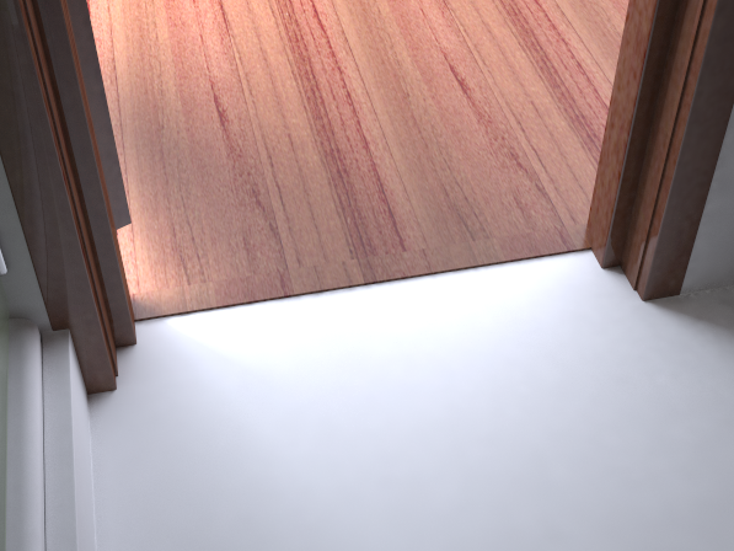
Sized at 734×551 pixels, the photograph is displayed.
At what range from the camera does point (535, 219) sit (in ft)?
5.56

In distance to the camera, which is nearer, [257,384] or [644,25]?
[644,25]

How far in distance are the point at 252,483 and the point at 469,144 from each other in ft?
2.45

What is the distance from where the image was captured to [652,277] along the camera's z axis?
1.54m

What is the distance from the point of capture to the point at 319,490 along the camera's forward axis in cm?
134

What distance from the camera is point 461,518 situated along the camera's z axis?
1311 millimetres

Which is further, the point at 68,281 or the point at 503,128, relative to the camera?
the point at 503,128

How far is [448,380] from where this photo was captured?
57.7 inches

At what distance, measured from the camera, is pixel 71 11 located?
49.3 inches

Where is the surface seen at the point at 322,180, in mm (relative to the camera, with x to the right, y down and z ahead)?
(-71, -154, 1763)

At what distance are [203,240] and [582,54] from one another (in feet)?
2.71

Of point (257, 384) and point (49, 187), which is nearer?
point (49, 187)

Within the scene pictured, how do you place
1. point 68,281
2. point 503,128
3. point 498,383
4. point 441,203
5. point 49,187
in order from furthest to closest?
1. point 503,128
2. point 441,203
3. point 498,383
4. point 68,281
5. point 49,187

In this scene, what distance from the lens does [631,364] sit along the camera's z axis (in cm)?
149

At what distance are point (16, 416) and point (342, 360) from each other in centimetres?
45

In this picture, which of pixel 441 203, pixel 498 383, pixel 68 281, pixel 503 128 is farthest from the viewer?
pixel 503 128

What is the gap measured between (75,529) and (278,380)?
1.27 ft

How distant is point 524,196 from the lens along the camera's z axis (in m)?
1.73

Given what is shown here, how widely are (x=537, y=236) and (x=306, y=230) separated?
0.35 meters

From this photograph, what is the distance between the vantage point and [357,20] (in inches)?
83.2

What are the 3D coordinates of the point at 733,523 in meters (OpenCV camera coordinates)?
(0.44, 0.30, 1.31)

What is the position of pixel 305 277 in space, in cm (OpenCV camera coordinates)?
(-9, 0, 160)

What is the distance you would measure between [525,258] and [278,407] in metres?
0.45
